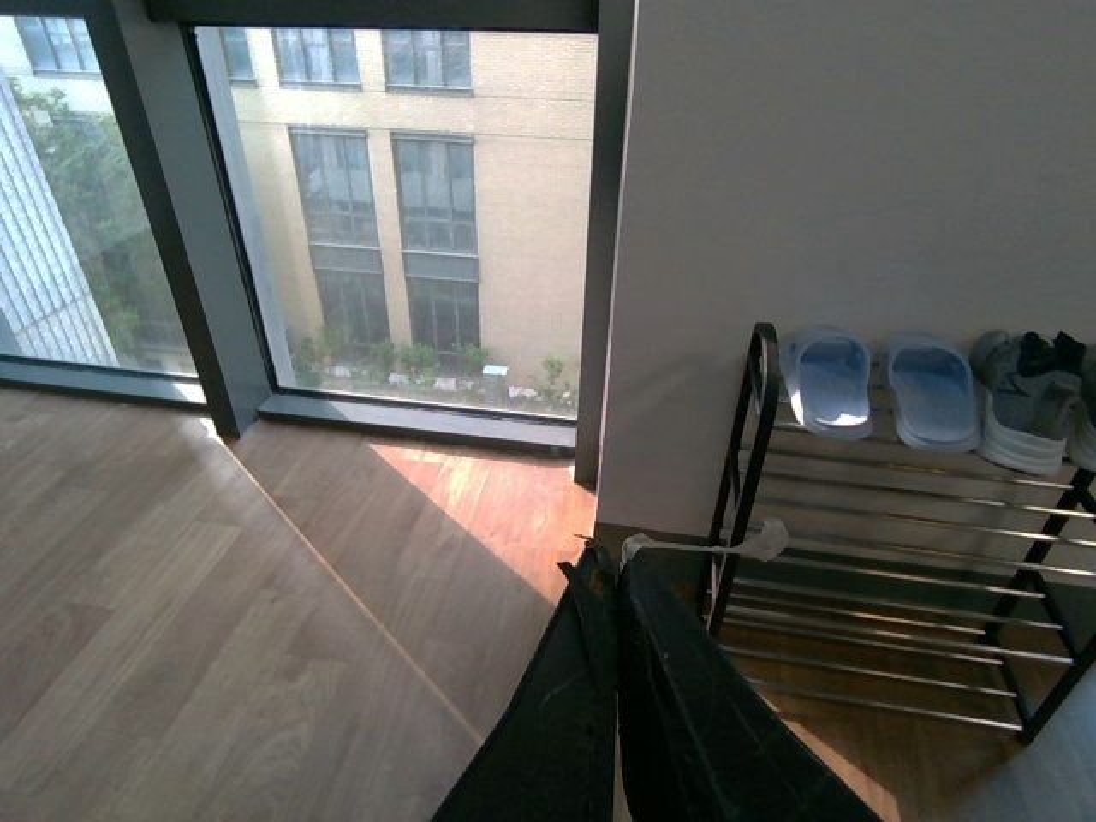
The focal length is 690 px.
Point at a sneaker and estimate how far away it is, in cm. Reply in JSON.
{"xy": [1030, 375], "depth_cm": 73.3}
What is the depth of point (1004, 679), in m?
0.954
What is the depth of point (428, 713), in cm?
99.0
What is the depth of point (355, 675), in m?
1.045
